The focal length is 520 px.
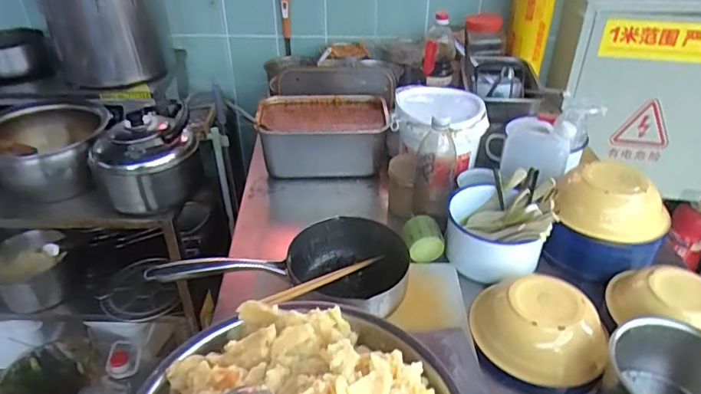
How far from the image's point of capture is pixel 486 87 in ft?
3.999

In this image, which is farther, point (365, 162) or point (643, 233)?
point (365, 162)

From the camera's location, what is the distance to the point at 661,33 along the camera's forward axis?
1253 mm

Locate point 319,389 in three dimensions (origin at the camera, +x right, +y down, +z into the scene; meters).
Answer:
(-0.028, 0.176, 0.474)

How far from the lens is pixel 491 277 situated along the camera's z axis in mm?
839

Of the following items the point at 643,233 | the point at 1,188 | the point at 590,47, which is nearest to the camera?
the point at 643,233

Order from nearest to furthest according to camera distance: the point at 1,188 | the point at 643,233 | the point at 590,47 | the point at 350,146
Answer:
the point at 643,233 < the point at 350,146 < the point at 1,188 < the point at 590,47

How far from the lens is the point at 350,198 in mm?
1078

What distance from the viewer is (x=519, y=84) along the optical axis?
3.920 ft

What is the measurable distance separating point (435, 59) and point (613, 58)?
48.7 cm

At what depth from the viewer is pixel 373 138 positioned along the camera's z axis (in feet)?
3.350

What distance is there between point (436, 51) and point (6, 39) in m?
1.062

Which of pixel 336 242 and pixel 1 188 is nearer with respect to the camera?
pixel 336 242

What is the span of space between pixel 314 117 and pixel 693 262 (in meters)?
1.422

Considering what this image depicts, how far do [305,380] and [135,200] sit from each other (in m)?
0.742

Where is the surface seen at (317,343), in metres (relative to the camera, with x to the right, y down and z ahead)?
(-0.035, 0.155, 0.549)

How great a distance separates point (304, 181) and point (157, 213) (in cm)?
32.0

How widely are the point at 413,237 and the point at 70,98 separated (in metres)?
0.919

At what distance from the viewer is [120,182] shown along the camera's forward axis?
1.066 metres

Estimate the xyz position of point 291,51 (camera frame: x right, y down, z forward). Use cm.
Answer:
(-15.9, -38.8, 138.5)

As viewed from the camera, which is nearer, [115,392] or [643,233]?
[643,233]

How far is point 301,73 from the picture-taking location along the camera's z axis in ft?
3.500

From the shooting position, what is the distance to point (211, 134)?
127.6 centimetres
